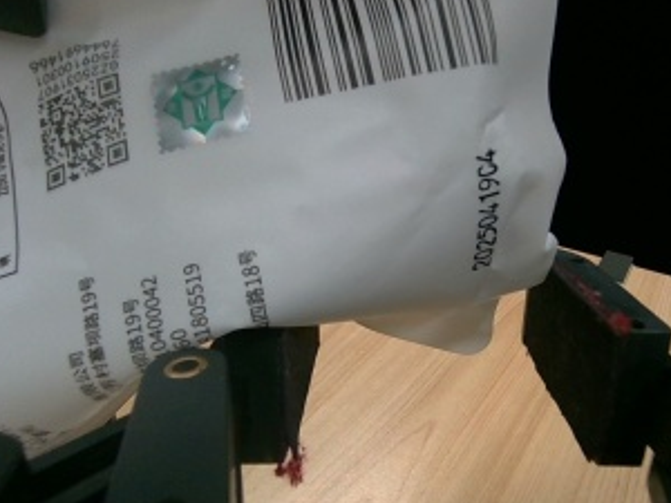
How far into the scene is the point at (253, 392), counting from the camera? Answer: 6.8 centimetres
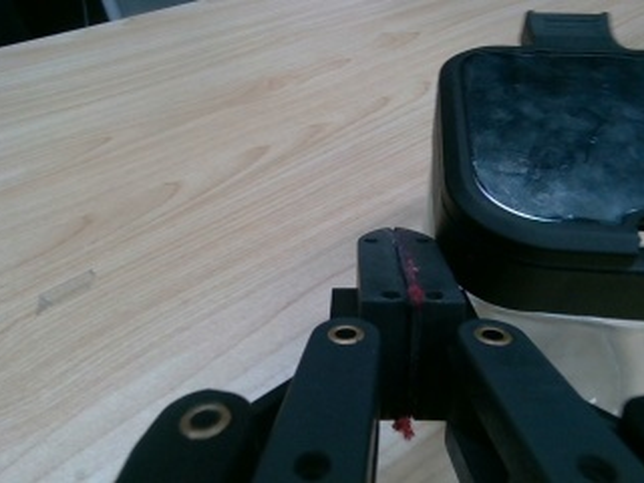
How far into the scene is the point at (437, 35), counting from the camera? Answer: 32.4 centimetres
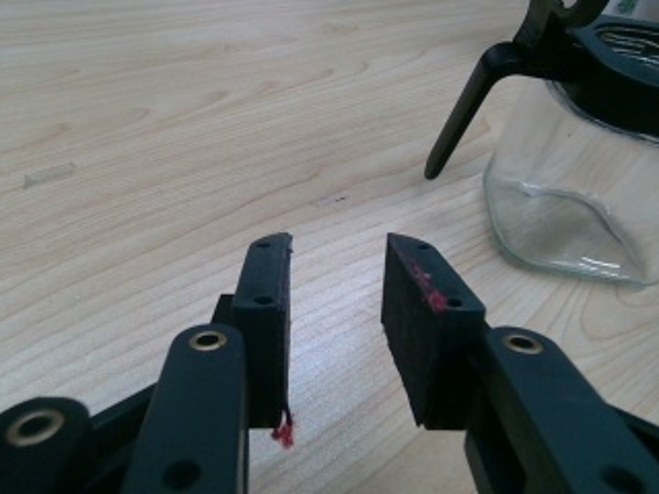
How far into the scene is the point at (110, 305), counting from the camera? Answer: 14.7 centimetres
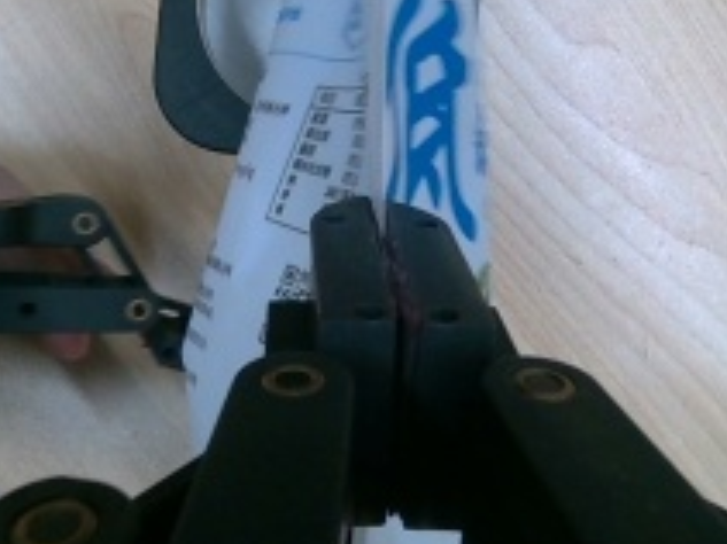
How far into the scene is the point at (353, 53), counting from the camera? Answer: 13.2 centimetres
